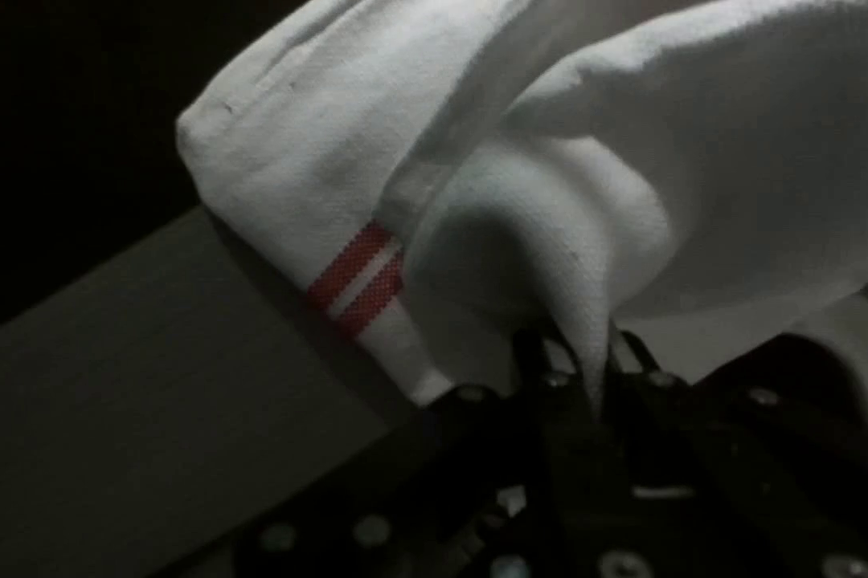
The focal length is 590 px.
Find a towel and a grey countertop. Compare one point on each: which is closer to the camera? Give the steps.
Towel: pixel (317, 153), depth ≈ 17.8 cm
Grey countertop: pixel (147, 418), depth ≈ 21.6 cm
Depths: 17.8 < 21.6
Closer: towel
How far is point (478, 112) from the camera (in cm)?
15.4
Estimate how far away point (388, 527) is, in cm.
8.8
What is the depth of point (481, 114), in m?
0.155
